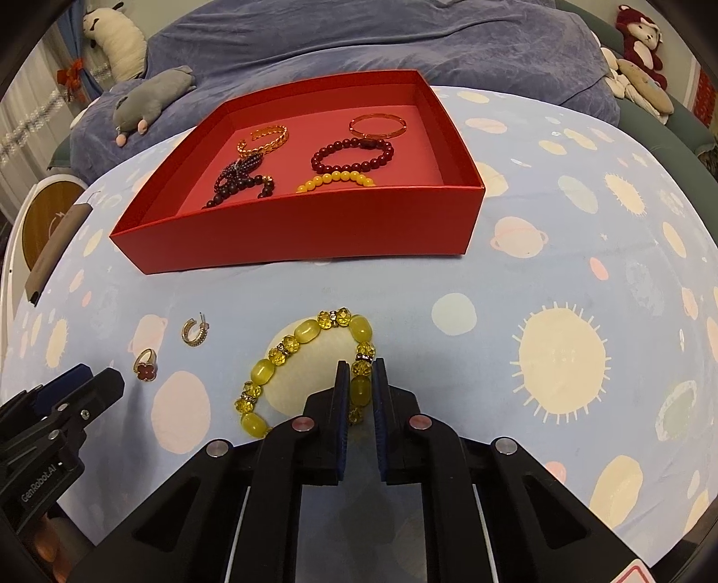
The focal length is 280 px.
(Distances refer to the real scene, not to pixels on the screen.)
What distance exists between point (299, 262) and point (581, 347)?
0.174m

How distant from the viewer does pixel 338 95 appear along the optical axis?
0.258m

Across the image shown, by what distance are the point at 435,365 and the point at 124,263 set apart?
27.9cm

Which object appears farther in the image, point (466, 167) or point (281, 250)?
point (281, 250)

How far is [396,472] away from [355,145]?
24.4 cm

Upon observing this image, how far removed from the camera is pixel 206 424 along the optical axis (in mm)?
119

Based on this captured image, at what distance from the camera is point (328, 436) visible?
7.5cm

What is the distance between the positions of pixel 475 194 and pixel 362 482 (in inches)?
5.44

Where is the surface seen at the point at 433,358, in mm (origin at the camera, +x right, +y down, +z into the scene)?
(35, 27, 130)

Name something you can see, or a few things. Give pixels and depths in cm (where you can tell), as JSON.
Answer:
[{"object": "yellow bead bracelet", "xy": [301, 359]}, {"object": "hoop earring", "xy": [195, 332]}, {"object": "ring", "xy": [146, 367]}, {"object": "red box", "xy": [292, 233], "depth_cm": 14.1}]

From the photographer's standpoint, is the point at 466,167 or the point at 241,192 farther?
the point at 241,192

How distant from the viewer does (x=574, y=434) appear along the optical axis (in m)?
0.098

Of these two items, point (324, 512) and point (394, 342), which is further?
point (394, 342)

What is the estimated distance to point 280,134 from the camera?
0.259m

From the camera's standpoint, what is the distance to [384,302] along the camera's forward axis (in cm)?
14.7

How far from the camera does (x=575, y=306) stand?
0.130 metres

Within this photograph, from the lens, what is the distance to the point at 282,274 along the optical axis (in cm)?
16.1

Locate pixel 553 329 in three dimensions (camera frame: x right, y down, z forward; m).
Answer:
(0.106, 0.016, 0.126)
